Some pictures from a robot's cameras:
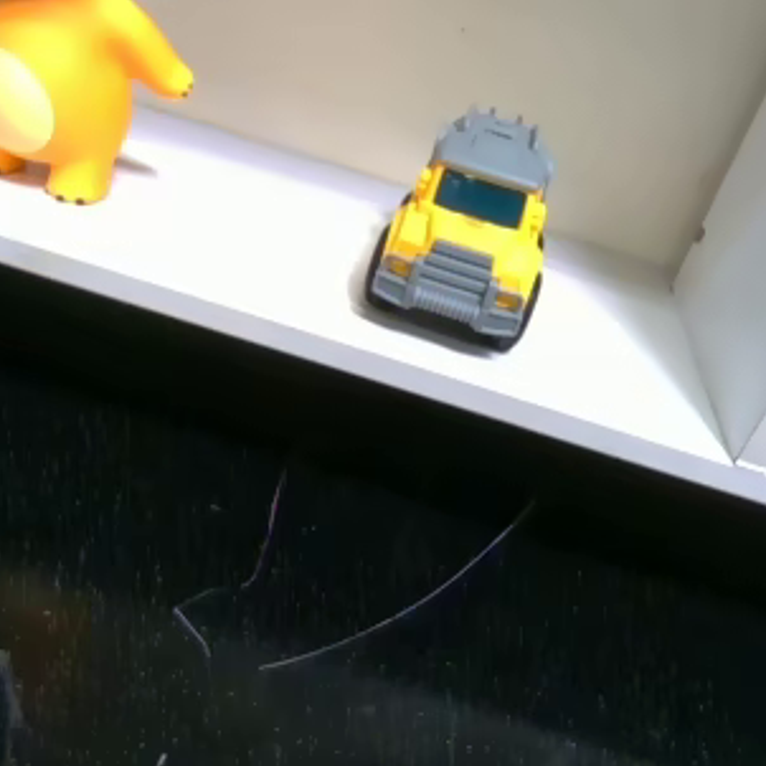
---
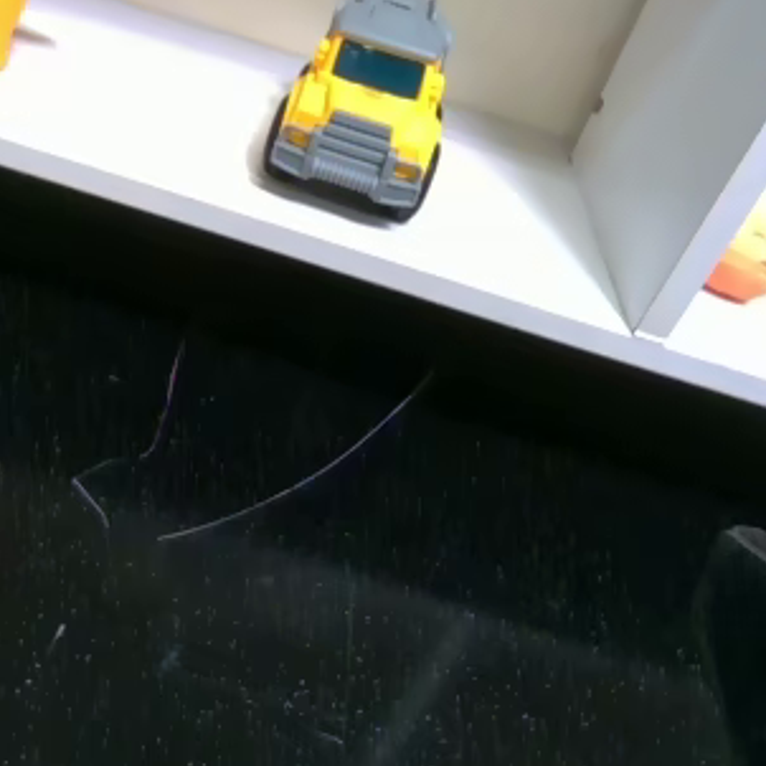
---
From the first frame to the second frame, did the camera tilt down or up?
down
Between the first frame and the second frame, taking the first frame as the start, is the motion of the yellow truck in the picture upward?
yes
